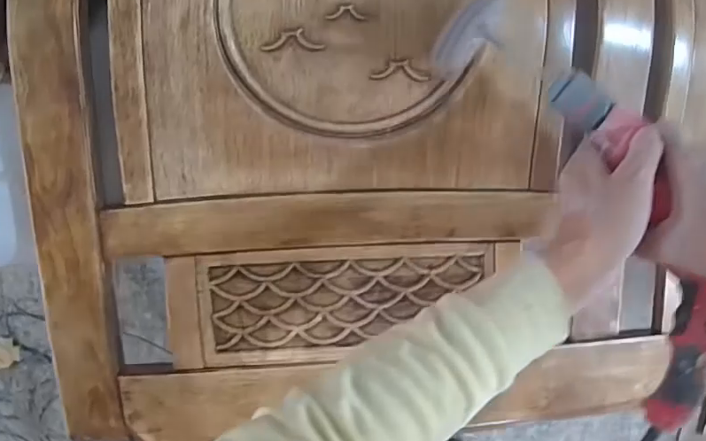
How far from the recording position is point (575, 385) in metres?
0.54

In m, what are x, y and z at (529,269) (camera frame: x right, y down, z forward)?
(0.110, 0.028, 0.328)

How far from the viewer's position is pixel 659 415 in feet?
1.15

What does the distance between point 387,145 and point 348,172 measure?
44mm

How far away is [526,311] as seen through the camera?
0.32 metres

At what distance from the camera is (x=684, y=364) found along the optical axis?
0.35m

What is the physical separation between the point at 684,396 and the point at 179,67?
19.22 inches

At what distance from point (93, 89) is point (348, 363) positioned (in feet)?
1.12

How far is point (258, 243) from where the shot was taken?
1.637ft

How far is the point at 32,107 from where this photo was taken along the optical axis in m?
0.41

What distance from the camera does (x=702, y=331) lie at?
353 millimetres

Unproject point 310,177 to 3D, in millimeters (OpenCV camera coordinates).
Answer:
(-38, -39, 492)

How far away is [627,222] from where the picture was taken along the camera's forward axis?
0.34 metres

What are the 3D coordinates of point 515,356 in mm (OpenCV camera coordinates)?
(102, 83, 321)

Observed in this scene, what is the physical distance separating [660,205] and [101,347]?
497 mm

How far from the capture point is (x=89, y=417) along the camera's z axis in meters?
0.47
